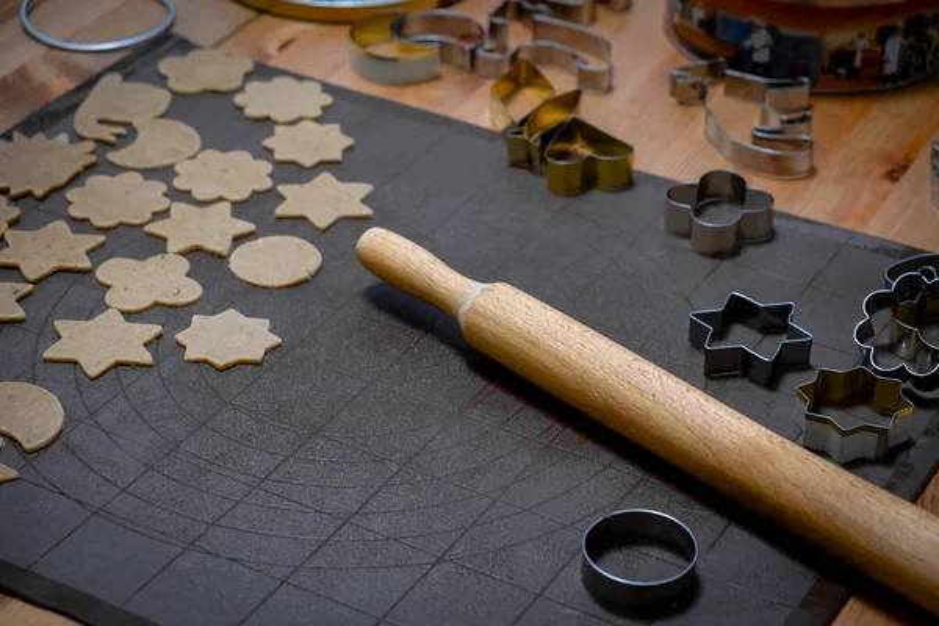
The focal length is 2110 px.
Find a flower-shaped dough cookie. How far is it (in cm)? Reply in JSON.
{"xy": [147, 282], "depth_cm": 87.3}
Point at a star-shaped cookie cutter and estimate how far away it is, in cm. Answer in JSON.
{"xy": [741, 352], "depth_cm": 80.8}
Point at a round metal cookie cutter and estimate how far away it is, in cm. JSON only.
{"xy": [637, 529], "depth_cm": 75.4}
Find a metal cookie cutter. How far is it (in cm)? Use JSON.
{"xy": [773, 127], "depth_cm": 95.6}
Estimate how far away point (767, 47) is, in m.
0.978
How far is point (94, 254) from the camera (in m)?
0.895
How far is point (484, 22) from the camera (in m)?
1.065
